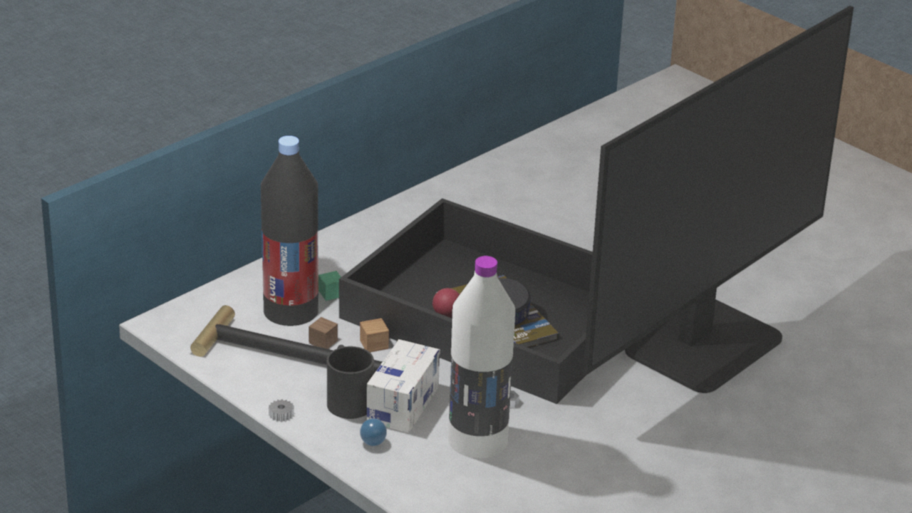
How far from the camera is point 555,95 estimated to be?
4172 mm

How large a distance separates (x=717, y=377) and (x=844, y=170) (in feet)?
2.37

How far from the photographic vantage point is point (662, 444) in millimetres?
3116

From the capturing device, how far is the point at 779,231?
336.8 centimetres

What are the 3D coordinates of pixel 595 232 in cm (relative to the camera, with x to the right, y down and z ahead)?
(19.4, -3.3, 295.1)

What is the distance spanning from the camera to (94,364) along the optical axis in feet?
11.68

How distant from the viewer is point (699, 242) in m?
3.18

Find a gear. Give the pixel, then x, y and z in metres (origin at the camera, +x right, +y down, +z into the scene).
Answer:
(281, 410), at (-0.259, 0.228, 3.135)

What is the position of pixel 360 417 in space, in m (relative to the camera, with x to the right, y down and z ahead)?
(-0.141, 0.239, 3.149)

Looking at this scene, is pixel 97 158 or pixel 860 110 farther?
pixel 97 158

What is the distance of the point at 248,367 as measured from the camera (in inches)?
127.84

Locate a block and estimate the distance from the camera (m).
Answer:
(374,335), 3.274 m

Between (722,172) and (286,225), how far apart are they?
66.5 cm

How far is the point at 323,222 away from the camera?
383.0 cm

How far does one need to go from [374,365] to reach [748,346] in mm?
590

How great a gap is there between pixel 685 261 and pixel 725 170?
14.8 cm

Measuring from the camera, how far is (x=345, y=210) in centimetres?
386.0

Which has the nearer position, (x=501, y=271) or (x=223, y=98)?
(x=501, y=271)

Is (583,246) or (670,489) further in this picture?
(583,246)
